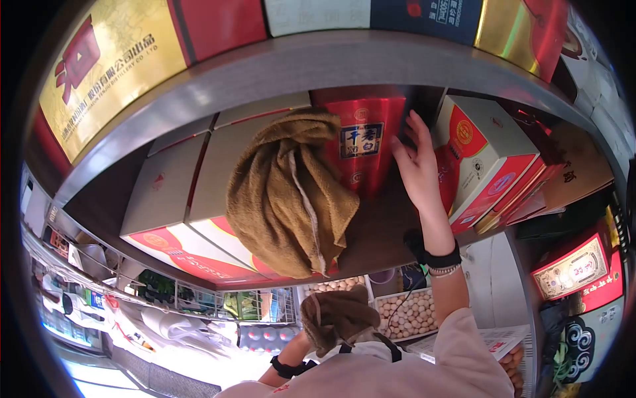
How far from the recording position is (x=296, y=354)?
0.328 metres

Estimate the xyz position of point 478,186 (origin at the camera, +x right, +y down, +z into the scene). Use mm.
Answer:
(204, -27, 232)

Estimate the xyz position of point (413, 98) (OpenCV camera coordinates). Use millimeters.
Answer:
(168, -222, 357)

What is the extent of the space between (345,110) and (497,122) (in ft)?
0.775

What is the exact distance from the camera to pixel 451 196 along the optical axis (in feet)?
0.996

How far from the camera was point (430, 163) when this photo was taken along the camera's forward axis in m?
0.241

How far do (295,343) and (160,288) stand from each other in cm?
34.9

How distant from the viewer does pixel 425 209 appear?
0.250m

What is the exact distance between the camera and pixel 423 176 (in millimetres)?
240

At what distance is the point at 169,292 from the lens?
1.093 feet

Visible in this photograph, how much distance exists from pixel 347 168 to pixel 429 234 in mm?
181

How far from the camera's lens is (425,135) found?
25.0 centimetres

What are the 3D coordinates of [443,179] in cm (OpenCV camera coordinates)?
(19.3, -4.5, 31.4)

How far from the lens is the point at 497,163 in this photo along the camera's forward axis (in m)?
0.188

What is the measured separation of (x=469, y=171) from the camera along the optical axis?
0.242 metres
